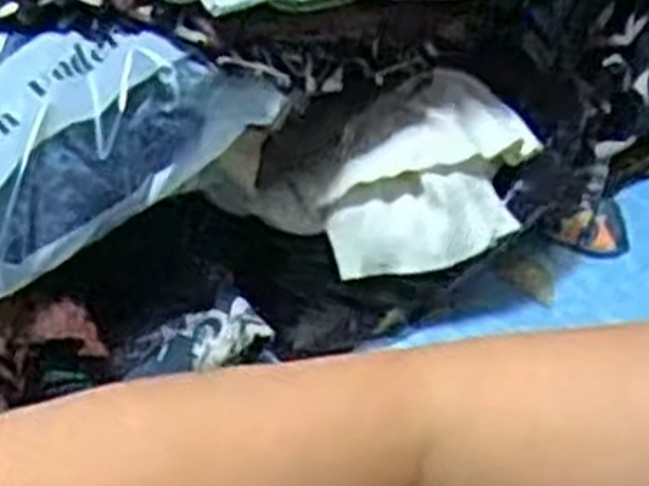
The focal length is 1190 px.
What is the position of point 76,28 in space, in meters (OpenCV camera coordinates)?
(-0.148, -0.127, 0.697)

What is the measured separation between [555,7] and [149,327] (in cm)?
39.1

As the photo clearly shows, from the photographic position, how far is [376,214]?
78.4 cm

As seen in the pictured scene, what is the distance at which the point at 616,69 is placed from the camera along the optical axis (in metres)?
0.938

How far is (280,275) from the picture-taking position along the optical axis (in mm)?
778

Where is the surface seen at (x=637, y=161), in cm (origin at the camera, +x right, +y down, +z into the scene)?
(23.6, -6.2, 95.8)

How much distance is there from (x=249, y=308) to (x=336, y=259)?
70 mm

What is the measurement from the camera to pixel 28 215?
0.659 metres

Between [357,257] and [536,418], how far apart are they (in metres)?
0.502

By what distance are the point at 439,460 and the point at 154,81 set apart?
0.441 metres

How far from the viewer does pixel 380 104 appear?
79.0cm

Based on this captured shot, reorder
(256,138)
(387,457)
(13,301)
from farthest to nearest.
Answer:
1. (256,138)
2. (13,301)
3. (387,457)

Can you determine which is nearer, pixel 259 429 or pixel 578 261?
pixel 259 429

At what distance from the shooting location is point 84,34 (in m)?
0.695

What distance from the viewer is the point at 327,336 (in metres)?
0.785

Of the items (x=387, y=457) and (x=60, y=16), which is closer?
(x=387, y=457)

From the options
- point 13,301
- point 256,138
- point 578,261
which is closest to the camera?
point 13,301

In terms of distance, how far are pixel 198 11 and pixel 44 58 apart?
0.101m

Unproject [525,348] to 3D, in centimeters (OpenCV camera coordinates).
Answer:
(4.9, 2.7, 30.7)

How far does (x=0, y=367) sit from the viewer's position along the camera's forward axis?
0.643 metres

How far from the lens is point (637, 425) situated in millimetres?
269

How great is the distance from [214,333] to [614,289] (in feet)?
1.002

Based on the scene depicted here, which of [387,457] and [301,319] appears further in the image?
[301,319]
